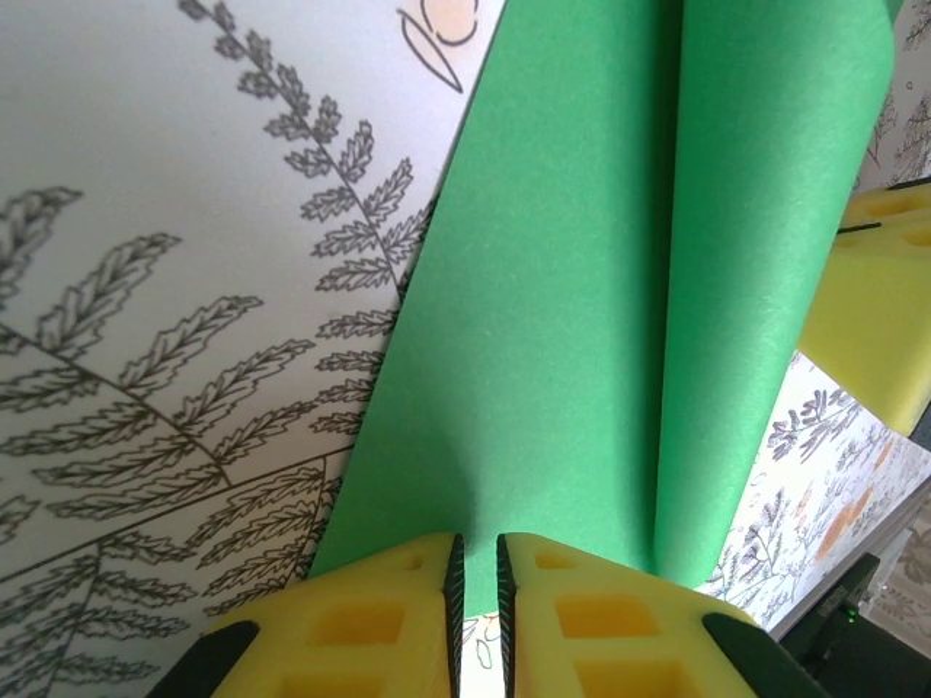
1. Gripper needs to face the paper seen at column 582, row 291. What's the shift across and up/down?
I'd say 2 centimetres to the right and 4 centimetres up.
